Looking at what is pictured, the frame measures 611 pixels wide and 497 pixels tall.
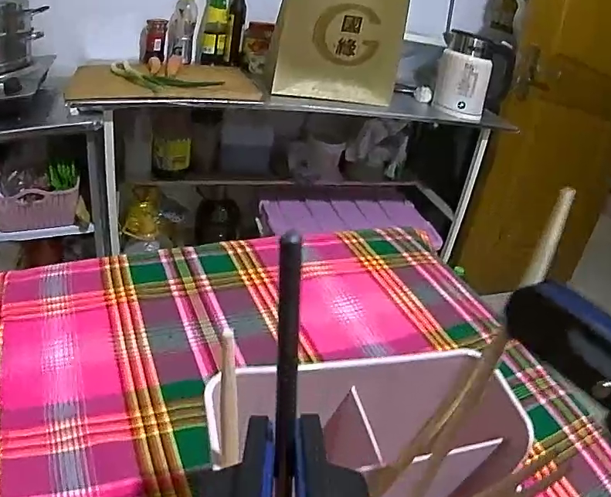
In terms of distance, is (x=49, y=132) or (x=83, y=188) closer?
(x=49, y=132)

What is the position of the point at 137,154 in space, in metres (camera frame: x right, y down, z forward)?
(-0.476, -0.278, 1.295)

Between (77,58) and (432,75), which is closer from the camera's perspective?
(77,58)

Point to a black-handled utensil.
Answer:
[287, 332]

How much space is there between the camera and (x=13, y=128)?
827mm

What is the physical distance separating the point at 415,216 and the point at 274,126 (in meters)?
0.539

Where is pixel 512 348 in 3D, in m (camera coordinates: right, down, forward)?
(0.217, 0.098, 0.456)

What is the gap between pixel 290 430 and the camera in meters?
0.103

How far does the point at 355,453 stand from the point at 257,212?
131.2 centimetres

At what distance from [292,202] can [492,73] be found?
2.336ft

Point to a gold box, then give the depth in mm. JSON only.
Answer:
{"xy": [337, 37], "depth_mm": 1000}

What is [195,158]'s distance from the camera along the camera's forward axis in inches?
54.26

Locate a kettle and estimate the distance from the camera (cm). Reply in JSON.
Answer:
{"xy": [465, 73], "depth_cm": 114.4}

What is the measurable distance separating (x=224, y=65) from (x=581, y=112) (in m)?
1.218

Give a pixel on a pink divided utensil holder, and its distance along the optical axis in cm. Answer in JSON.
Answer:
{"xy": [507, 417], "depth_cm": 21.0}

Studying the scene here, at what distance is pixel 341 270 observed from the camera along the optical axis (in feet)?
1.749

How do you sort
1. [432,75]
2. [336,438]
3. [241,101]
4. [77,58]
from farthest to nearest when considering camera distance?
[432,75], [77,58], [241,101], [336,438]

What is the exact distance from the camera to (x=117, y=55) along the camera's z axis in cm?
124.6

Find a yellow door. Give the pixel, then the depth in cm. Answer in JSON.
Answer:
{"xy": [582, 31], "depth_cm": 125.2}

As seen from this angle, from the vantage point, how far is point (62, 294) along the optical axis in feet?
1.386

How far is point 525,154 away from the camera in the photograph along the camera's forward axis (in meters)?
1.440

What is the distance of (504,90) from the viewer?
120.3 cm
